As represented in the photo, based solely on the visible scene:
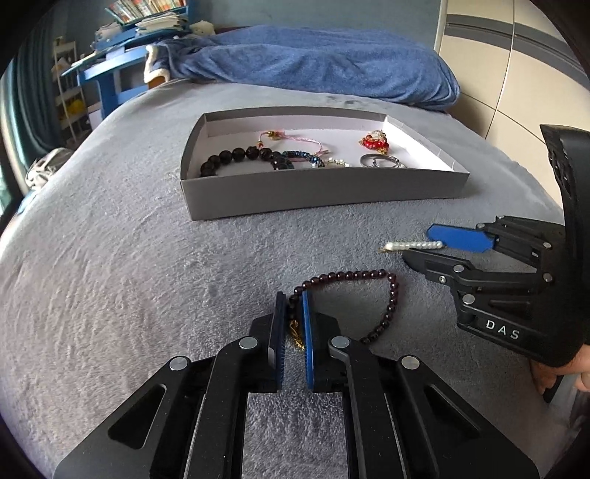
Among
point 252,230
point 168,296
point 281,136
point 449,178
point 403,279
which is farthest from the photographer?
point 281,136

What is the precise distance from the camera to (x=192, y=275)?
0.126 meters

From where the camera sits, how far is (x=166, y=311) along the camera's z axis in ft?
0.351

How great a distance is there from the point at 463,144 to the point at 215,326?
67.6 cm

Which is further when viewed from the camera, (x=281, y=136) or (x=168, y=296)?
(x=281, y=136)

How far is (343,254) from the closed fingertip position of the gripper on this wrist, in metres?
0.045

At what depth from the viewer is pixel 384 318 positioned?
11.6cm

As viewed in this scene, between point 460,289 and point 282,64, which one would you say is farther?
point 282,64

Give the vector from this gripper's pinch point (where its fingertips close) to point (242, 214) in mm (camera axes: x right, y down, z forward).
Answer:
(-38, -56, 34)

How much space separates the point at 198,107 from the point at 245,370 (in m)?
0.518

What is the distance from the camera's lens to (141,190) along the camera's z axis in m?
0.180

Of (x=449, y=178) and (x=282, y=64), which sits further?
(x=282, y=64)

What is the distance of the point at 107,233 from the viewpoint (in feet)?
0.457

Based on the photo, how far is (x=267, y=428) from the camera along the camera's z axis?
7.3 centimetres

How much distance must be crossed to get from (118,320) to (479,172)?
1.753 ft

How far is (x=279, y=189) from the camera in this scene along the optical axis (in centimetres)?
15.3

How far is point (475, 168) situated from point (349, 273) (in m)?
0.408

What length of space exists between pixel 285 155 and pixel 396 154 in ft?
0.530

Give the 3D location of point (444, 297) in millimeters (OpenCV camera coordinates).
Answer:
(100, 37, 125)

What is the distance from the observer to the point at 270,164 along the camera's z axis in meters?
0.219

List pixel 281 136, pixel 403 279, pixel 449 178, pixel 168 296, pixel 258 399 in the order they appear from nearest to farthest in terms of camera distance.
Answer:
pixel 258 399 → pixel 168 296 → pixel 403 279 → pixel 449 178 → pixel 281 136

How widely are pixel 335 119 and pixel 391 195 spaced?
187mm

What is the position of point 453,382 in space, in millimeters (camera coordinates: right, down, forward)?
(88, 77, 85)

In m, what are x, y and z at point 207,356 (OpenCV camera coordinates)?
(-0.042, 0.055, 0.094)

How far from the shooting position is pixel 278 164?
0.201 m

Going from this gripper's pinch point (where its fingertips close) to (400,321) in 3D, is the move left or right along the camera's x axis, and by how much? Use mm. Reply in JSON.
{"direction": "right", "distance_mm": 60}

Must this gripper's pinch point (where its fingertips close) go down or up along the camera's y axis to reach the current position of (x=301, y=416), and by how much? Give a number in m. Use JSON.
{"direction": "down", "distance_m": 0.041}
